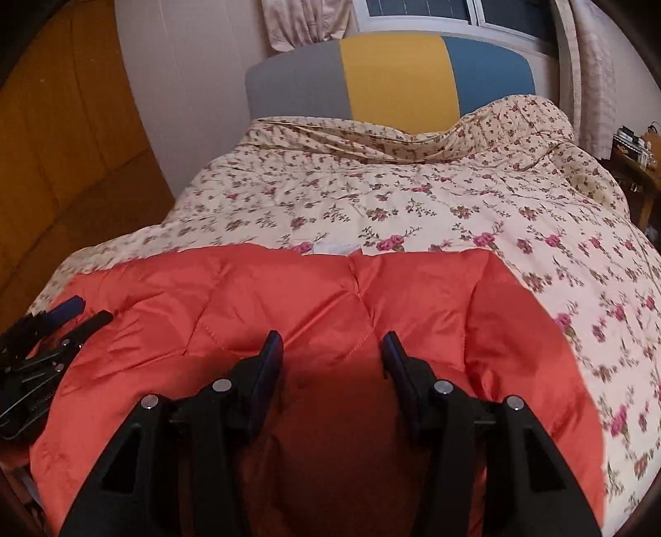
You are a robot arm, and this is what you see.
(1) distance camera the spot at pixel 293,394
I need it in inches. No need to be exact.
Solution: around 4 inches
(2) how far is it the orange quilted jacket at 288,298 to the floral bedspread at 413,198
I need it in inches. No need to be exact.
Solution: around 9 inches
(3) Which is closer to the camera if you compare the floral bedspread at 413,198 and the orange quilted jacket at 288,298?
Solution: the orange quilted jacket
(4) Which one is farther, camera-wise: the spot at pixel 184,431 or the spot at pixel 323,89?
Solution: the spot at pixel 323,89
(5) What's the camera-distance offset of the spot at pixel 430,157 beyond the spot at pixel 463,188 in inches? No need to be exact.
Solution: around 11 inches
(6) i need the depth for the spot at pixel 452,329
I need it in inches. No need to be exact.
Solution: around 5 inches
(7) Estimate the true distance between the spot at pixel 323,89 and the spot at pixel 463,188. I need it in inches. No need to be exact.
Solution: around 25 inches
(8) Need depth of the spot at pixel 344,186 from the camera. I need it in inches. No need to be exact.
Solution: around 19 inches
